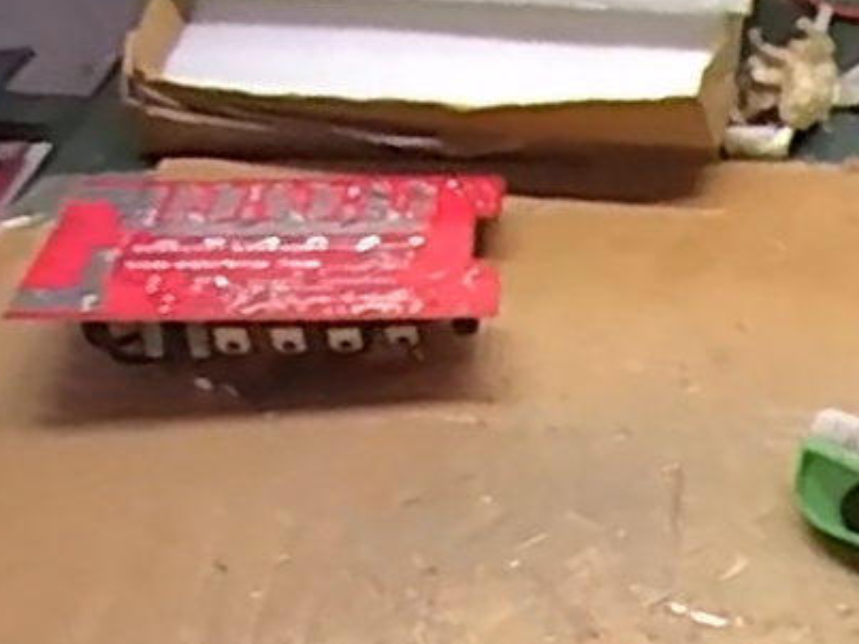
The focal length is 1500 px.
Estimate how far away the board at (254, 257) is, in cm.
66.8
